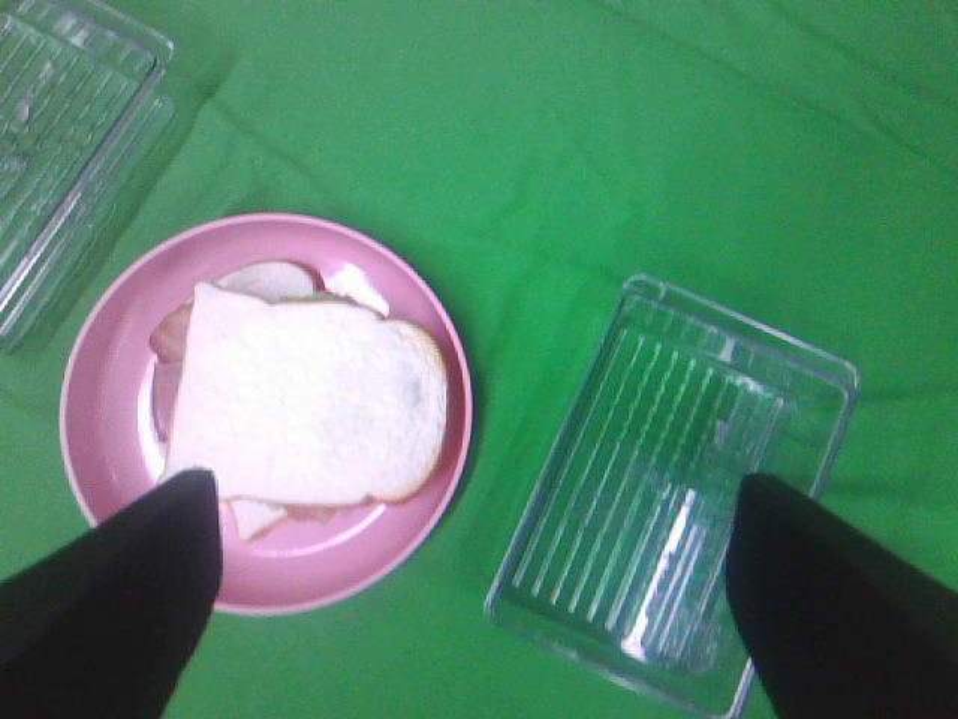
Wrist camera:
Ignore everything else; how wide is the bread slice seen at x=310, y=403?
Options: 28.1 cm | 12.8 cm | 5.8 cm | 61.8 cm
12.8 cm
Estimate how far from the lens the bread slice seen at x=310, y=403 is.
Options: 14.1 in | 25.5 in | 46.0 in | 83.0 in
14.1 in
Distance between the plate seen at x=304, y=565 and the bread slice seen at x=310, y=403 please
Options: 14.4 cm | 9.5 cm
9.5 cm
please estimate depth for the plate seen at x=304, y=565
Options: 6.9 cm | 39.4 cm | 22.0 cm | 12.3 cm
39.4 cm
